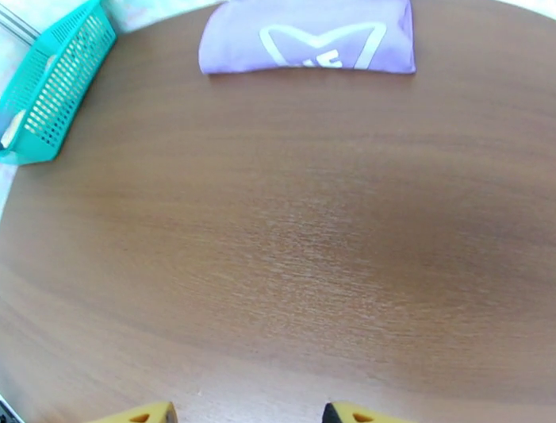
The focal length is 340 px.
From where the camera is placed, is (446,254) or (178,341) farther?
(178,341)

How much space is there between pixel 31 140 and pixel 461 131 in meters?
0.556

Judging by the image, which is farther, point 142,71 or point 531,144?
point 142,71

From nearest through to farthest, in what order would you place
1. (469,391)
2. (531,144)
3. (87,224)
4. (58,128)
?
(469,391), (531,144), (87,224), (58,128)

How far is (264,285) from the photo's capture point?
0.885ft

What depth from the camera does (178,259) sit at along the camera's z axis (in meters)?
0.305

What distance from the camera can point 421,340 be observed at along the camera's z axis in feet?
0.710

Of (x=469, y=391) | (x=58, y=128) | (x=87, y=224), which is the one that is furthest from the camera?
(x=58, y=128)

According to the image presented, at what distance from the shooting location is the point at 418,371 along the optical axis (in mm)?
208

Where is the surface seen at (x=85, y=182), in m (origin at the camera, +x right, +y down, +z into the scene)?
(-0.259, -0.045, 0.396)

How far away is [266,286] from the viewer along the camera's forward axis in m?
0.268

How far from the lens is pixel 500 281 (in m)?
0.209

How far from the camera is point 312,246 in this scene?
0.881 ft

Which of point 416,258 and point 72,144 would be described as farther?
point 72,144

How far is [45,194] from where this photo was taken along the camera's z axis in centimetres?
42.8

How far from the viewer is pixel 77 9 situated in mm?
482

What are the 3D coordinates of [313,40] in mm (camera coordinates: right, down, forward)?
(39, -176, 309)

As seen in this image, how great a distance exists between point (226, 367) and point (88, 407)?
0.194 m

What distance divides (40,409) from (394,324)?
456 mm

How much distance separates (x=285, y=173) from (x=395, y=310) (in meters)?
0.150

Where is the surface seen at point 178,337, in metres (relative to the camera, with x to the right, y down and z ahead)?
(-0.090, 0.113, 0.277)

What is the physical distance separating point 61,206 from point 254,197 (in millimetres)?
300

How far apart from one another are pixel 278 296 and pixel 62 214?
13.16 inches
